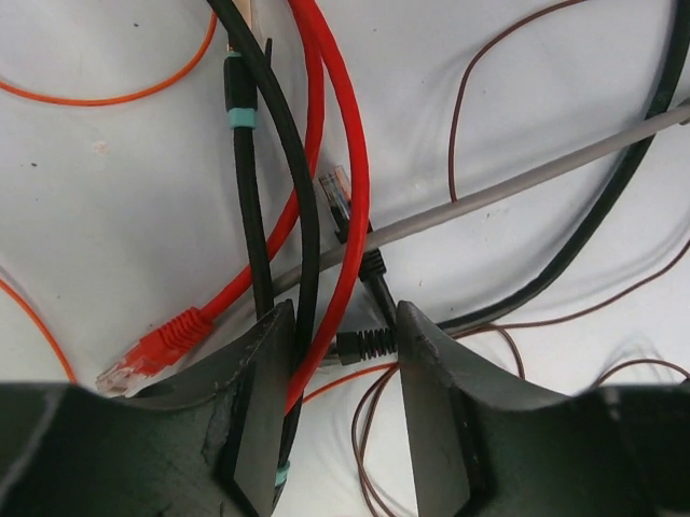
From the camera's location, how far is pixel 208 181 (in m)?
0.148

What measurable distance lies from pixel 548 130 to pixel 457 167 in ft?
0.133

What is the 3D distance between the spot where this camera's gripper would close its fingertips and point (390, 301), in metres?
0.023

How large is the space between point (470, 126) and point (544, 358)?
107 millimetres

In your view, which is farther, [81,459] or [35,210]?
[35,210]

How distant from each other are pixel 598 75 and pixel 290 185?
130 mm

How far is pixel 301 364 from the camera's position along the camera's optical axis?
0.481 feet

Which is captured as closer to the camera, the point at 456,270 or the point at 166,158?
the point at 166,158

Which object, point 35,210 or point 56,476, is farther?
point 35,210

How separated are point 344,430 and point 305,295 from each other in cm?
6.8

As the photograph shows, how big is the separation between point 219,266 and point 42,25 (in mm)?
93

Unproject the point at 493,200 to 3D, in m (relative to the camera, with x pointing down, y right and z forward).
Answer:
(-0.023, 0.055, 0.159)

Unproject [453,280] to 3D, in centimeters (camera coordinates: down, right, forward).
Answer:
(0.8, 4.3, 17.2)

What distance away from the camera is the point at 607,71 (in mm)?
166

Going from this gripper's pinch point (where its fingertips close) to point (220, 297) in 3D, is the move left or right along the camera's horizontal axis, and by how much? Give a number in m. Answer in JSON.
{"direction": "left", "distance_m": 0.044}

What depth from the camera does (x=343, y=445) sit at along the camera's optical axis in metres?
0.177

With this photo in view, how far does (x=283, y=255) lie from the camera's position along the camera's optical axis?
0.157 m

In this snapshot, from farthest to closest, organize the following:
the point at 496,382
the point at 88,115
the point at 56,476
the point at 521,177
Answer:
the point at 521,177 → the point at 88,115 → the point at 496,382 → the point at 56,476

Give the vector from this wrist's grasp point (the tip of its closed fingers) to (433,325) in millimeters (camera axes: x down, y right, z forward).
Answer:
(0, 26, -31)

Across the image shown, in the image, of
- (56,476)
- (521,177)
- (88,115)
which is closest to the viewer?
(56,476)

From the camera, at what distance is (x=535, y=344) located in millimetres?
185

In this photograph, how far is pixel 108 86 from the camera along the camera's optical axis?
0.450 feet

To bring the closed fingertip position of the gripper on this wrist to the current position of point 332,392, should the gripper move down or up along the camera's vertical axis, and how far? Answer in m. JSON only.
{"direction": "down", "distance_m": 0.036}

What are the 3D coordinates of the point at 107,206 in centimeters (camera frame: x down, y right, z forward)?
(-1.9, -8.3, 14.4)

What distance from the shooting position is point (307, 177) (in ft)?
0.450

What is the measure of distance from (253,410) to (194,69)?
0.114 m

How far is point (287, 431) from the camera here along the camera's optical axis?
6.10 inches
